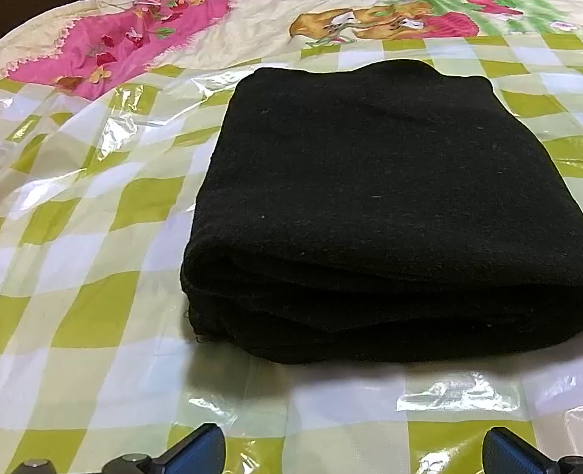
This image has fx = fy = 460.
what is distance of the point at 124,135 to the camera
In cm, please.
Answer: 50.3
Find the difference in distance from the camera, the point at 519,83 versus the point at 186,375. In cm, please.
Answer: 19.2
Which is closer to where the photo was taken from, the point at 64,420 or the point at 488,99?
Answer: point at 64,420
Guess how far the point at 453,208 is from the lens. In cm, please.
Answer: 20.7
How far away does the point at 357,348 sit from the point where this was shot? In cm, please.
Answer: 20.2
